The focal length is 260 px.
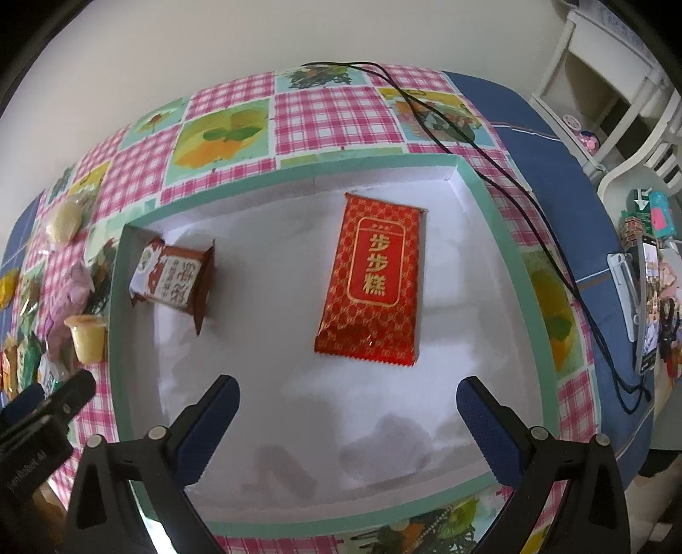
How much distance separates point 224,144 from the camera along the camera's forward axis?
0.701 ft

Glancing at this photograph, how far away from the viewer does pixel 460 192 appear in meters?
0.196

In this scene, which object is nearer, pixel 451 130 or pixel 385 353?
pixel 385 353

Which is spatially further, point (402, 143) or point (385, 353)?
point (402, 143)

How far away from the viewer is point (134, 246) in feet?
0.544

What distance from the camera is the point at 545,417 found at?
13.0cm

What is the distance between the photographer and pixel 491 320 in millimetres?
168

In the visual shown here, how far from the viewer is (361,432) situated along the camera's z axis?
0.480 feet

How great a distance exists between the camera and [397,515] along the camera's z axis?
0.354 ft

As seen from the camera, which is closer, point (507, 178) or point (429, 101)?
point (507, 178)

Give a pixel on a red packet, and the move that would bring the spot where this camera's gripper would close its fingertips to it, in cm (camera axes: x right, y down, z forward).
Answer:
(373,281), offset (1.6, -4.7, 3.3)

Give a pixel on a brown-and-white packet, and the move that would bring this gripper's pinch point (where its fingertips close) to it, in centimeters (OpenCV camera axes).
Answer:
(175, 279), offset (-11.3, -5.0, 1.7)

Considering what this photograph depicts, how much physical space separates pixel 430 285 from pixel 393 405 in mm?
84

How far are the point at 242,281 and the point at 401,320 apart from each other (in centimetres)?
11.0

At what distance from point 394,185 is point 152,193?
24.1cm

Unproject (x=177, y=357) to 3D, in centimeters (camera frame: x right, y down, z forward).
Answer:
(-12.0, 4.1, 15.6)

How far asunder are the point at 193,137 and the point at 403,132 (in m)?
0.233

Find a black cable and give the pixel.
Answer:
(530, 221)

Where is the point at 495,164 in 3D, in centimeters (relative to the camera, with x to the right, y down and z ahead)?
(15.1, -13.6, 20.7)

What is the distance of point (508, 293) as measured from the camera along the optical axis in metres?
0.168
